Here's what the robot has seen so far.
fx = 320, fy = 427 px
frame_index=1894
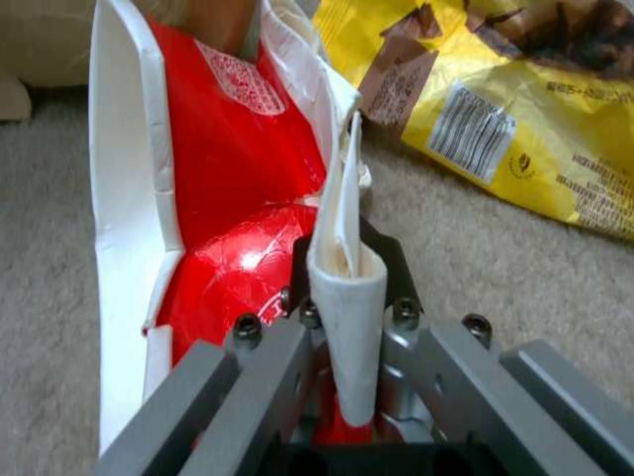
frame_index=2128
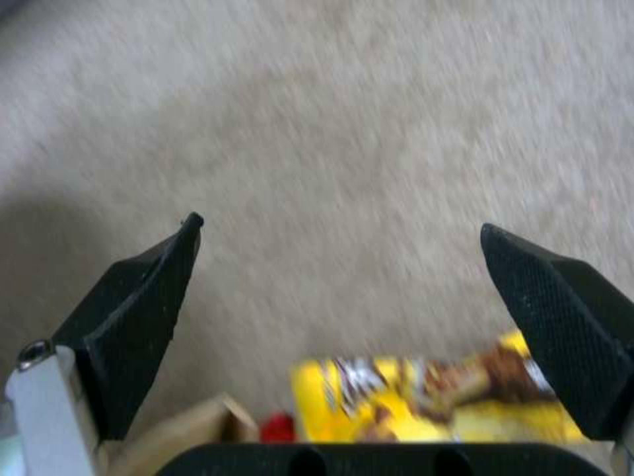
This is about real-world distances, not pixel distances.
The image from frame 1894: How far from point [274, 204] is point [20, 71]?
~13.8 cm
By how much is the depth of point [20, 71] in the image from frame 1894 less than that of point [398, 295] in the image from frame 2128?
8.8 cm
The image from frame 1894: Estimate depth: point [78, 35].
~14.7 cm
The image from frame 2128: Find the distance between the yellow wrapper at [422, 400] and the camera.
~16.0 cm
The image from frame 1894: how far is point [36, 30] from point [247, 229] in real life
~11.7 cm
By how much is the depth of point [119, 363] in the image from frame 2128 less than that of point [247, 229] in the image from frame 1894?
5.9 cm
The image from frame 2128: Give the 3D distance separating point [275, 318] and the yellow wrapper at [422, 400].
~12.3 cm
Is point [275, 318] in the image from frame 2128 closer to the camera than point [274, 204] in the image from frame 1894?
No
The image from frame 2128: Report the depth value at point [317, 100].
~31.7 cm
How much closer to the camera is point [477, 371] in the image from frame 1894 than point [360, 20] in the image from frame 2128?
28.0 cm
